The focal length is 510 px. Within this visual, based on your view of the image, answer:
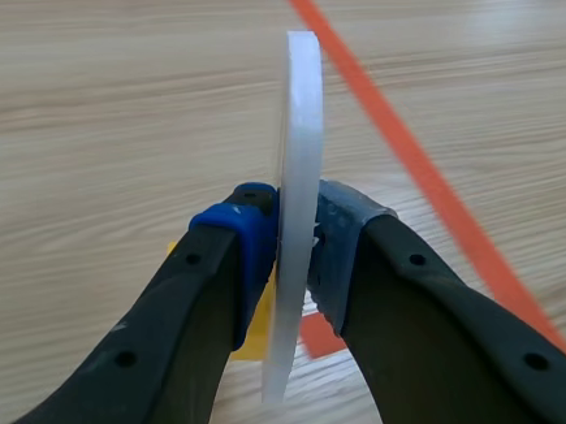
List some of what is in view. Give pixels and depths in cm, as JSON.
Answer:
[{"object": "thin white leaf card", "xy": [299, 135], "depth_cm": 11.8}]

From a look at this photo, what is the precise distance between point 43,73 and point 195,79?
0.094m

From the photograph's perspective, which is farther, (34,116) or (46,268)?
(34,116)

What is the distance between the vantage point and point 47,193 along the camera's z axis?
246mm

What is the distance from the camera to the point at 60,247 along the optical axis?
22.9 cm

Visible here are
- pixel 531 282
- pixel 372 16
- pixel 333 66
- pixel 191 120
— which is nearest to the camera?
pixel 531 282

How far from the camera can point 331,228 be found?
13.9 cm

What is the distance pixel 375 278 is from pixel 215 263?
0.124 feet

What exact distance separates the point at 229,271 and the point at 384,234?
3.7 cm

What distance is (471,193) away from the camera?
0.298 m

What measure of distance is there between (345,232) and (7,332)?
5.92 inches

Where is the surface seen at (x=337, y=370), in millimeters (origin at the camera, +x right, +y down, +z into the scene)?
(22, 65, 217)

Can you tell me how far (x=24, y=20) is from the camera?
332 mm

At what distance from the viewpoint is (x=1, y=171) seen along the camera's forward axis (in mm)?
249

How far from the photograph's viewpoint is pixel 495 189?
30.4cm

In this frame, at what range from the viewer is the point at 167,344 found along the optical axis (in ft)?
0.282

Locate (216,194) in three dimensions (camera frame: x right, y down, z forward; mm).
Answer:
(-35, -9, 265)

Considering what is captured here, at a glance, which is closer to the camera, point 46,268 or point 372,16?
point 46,268
